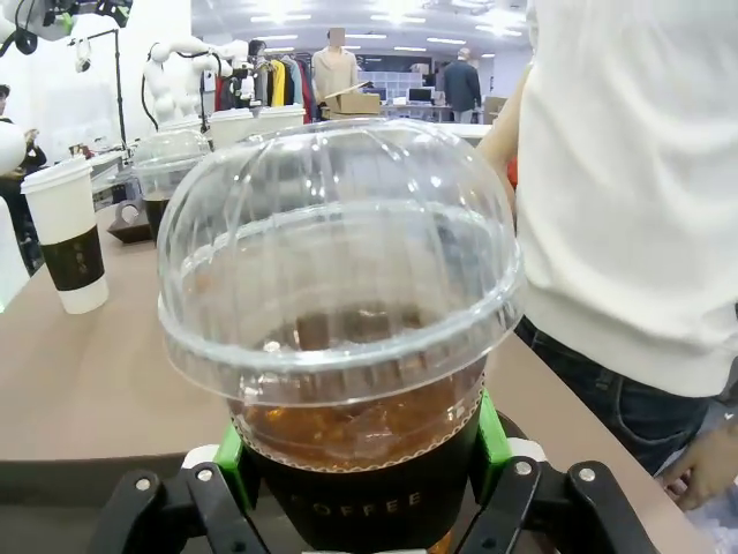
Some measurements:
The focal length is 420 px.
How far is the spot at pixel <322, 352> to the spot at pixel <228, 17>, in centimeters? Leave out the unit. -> 619.5
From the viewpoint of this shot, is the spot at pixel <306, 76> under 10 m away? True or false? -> true
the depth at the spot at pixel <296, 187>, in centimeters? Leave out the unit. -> 7.8
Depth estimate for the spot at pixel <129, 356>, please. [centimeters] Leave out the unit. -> 33.4
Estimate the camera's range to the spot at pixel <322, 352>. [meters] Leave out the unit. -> 0.075
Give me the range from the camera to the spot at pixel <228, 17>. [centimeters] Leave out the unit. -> 465.4
